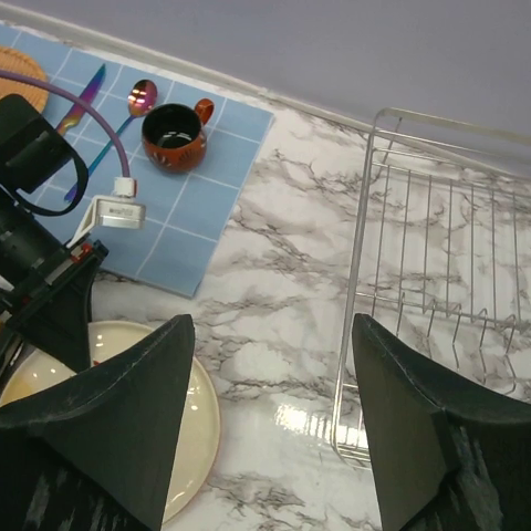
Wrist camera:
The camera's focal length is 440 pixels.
With the rack at pixel (483,260) as the reference, the mug lies to the left in the picture.
Left/right direction to push the mug to the cream-yellow plate at pixel (39,371): left.
Toward the rack at pixel (483,260), the mug must move in the image in this vertical direction: down.
Sliding the cream-yellow plate at pixel (39,371) over to the rack at pixel (483,260) would move it in the image in this vertical direction: up.
